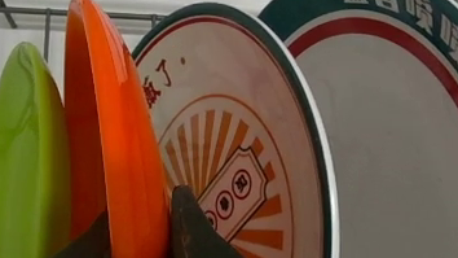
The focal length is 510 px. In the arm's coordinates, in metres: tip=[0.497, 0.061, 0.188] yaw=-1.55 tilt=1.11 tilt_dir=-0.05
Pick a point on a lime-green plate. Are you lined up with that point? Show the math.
Lime-green plate: at (35, 215)
Where the gripper would land if lowered straight down: (156, 198)
Offset right in the picture ≈ -0.037 m
Offset up in the picture ≈ -0.004 m
Picture right, in the arm's axes = (cos(yaw), sin(yaw)) = (cos(-1.55), sin(-1.55)) = (0.021, -1.000)
Picture up, in the arm's axes = (-sin(yaw), cos(yaw)) = (1.000, 0.021)
Move = offset right × picture right + offset up × picture up = -0.037 × (0.021, -1.000) + (-0.004) × (1.000, 0.021) = (-0.005, 0.037) m
New position = tip + move = (0.497, 0.061) + (-0.005, 0.037) = (0.492, 0.098) m
Distance to move = √((-0.005)² + 0.037²) = 0.037 m
Lined up (within 0.02 m)? 0.037 ≥ 0.02, so no
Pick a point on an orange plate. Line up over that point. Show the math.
Orange plate: at (113, 147)
Where the gripper would land if lowered straight down: (156, 198)
Offset right in the picture ≈ -0.014 m
Offset up in the picture ≈ 0.006 m
Picture right, in the arm's axes = (cos(yaw), sin(yaw)) = (cos(-1.55), sin(-1.55)) = (0.021, -1.000)
Picture up, in the arm's axes = (-sin(yaw), cos(yaw)) = (1.000, 0.021)
Move = offset right × picture right + offset up × picture up = -0.014 × (0.021, -1.000) + 0.006 × (1.000, 0.021) = (0.006, 0.014) m
New position = tip + move = (0.497, 0.061) + (0.006, 0.014) = (0.503, 0.075) m
Distance to move = √(0.006² + 0.014²) = 0.015 m
Lined up before the move (within 0.02 m)? 0.015 < 0.02, so yes
